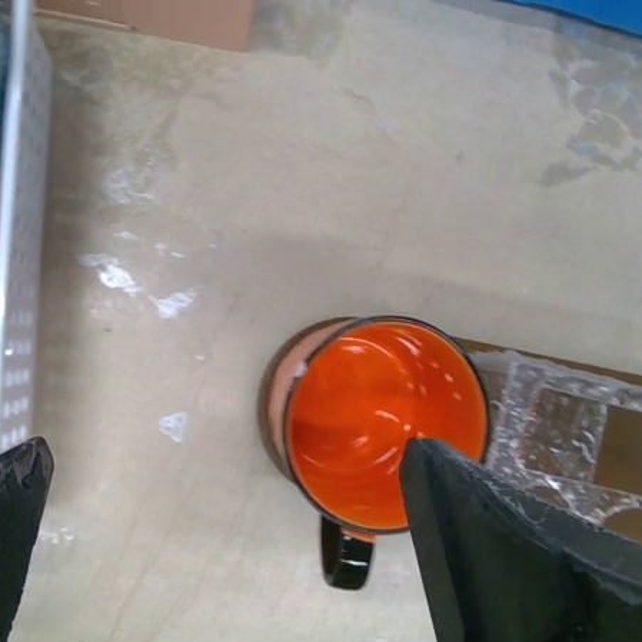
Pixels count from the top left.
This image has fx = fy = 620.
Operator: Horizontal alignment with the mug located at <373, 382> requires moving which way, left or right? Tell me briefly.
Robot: From the hand's current position, the mug located at <373, 382> is to the right.
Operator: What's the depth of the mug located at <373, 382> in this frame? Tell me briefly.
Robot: From where the picture was taken, the mug located at <373, 382> is about 33.0cm away.
